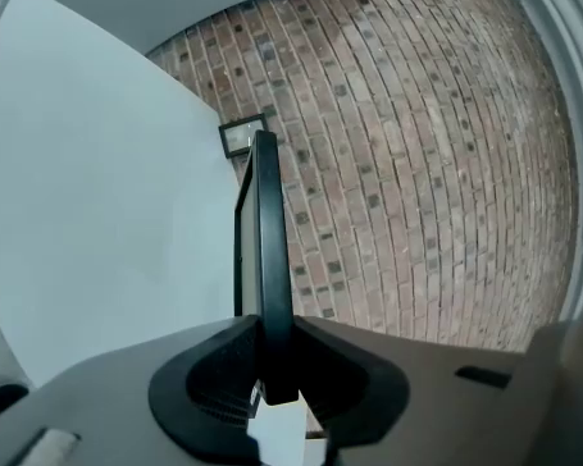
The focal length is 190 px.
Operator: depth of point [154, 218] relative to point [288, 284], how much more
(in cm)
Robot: roughly 12.8 centimetres
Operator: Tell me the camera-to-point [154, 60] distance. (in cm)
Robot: roughly 50.3 centimetres
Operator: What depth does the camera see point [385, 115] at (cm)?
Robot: roughly 52.9 centimetres
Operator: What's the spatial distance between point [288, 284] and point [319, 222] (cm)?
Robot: roughly 53.4 centimetres
